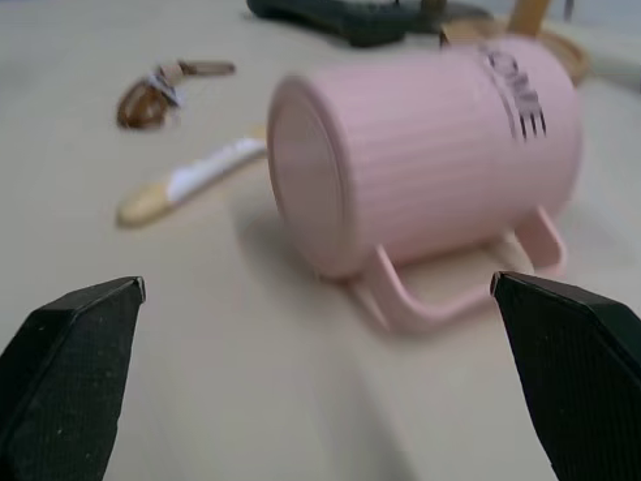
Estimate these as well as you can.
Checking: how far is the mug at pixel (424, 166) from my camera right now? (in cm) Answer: 17.1 cm
